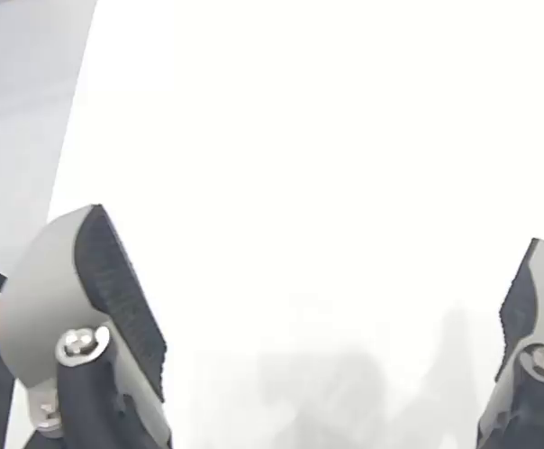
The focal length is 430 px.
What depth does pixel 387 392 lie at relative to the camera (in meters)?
0.172

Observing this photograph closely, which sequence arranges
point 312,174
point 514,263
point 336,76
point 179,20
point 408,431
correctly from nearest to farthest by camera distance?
point 408,431
point 514,263
point 312,174
point 336,76
point 179,20

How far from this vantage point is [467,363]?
0.557 ft

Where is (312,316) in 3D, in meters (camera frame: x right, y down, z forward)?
(0.019, 0.042, 0.197)

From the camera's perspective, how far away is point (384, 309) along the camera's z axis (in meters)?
0.190

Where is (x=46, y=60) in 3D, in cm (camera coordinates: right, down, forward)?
(-77.9, -56.6, 152.9)

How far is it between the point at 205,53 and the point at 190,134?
0.078m

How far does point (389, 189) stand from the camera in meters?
0.222

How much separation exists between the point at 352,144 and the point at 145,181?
0.123 metres

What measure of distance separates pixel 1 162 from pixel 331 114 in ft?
4.427

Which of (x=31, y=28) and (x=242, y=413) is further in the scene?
(x=31, y=28)

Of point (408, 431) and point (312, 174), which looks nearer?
point (408, 431)

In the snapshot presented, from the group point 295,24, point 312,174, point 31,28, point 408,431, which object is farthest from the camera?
point 31,28

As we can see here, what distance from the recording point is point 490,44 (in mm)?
259

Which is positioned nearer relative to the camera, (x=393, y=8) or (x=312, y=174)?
(x=312, y=174)

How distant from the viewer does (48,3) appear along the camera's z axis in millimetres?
1723

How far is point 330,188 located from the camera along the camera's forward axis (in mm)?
230

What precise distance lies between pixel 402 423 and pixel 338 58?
0.728ft

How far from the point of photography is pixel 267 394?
183 millimetres

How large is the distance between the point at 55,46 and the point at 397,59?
1.632m

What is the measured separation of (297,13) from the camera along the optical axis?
1.031ft

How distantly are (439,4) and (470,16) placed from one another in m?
0.025

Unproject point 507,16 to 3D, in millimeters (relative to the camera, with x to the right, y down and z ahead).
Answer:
(156, -138, 268)
